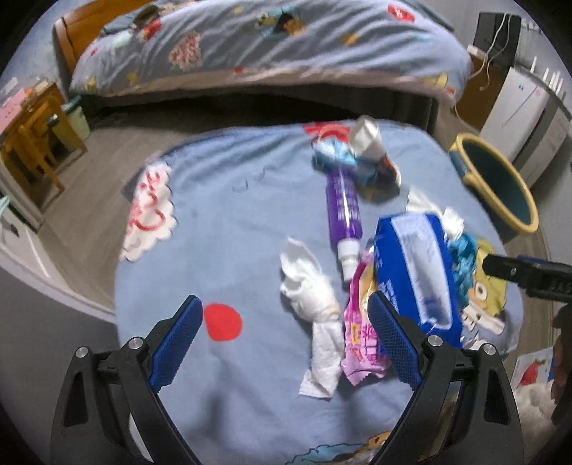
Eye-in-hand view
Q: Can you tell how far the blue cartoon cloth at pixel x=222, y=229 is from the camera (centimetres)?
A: 22.8 cm.
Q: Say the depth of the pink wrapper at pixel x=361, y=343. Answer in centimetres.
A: 15.5 cm.
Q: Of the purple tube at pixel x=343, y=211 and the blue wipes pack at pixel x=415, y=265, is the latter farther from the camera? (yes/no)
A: No.
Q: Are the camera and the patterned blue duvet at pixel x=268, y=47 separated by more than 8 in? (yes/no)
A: Yes.
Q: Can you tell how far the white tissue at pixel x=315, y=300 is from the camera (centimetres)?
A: 16.4 cm.
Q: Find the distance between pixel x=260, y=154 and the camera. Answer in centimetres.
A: 28.2 cm.
